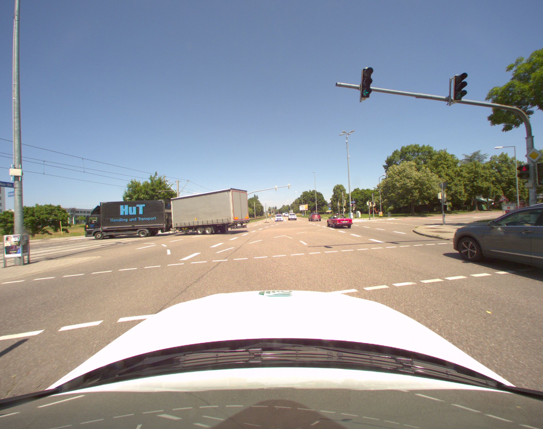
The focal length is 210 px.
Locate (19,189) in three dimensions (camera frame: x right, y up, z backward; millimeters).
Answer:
(-10266, 1020, -8511)

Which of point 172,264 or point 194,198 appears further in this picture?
point 194,198

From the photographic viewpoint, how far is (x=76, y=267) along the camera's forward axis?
732 cm

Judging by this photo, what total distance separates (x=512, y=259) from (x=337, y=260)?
4.04 meters

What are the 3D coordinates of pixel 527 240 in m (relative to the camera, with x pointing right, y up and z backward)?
(5.71, -0.58, -4.61)

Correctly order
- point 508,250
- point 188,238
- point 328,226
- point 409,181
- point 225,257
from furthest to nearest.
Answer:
point 409,181 > point 328,226 > point 188,238 > point 225,257 > point 508,250

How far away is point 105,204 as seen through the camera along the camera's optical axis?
20.8m

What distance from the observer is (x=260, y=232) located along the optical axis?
58.1 ft

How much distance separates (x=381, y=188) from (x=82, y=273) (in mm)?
50659

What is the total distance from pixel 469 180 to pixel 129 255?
67668 millimetres

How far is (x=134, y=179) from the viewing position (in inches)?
1416

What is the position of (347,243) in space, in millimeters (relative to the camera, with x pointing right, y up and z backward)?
(3653, -1384, -9979)

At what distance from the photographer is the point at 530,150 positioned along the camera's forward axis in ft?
25.9

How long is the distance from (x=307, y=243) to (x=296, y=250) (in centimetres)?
207

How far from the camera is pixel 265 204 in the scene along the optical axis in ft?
132

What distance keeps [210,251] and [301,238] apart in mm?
5592

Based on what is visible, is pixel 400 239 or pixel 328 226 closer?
pixel 400 239

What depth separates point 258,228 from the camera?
939 inches

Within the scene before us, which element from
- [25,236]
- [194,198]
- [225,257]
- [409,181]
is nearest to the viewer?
[225,257]

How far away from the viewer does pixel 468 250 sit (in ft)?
19.9

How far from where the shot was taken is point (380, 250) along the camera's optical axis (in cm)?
791

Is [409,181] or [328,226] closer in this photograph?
[328,226]

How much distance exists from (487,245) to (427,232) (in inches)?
355
